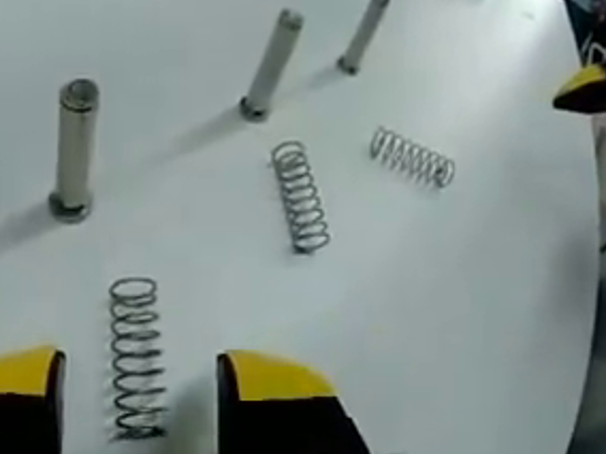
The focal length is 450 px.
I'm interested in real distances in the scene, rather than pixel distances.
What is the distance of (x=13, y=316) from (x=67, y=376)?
0.087 ft

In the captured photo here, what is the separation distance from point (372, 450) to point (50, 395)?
118 mm

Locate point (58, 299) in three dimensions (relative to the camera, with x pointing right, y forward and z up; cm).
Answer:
(-7.8, 13.2, -2.7)

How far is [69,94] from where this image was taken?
0.109 meters

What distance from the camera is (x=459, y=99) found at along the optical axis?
13.59 inches

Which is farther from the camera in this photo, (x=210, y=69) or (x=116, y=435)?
(x=210, y=69)

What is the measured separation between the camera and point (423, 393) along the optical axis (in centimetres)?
17.6

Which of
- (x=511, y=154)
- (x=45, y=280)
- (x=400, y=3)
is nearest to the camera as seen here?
(x=45, y=280)

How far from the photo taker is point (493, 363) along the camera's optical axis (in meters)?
0.202

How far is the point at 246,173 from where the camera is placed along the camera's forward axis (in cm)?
20.0

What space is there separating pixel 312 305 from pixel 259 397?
0.263 ft

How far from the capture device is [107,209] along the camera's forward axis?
6.25 inches

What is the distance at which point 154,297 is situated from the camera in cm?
14.9

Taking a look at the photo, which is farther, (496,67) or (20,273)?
(496,67)

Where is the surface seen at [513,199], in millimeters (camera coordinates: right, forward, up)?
(149, 291, 12)

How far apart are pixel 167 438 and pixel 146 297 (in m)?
0.050

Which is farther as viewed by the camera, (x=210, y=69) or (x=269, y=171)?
(x=210, y=69)

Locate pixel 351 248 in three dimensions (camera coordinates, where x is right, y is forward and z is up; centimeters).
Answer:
(2.2, 20.1, -1.0)

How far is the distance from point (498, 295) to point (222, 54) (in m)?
0.209

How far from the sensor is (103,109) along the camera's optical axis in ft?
0.608

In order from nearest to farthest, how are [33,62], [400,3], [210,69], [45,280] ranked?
[45,280] < [33,62] < [210,69] < [400,3]

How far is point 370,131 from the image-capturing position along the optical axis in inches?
10.24

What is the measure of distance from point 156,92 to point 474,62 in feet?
1.116
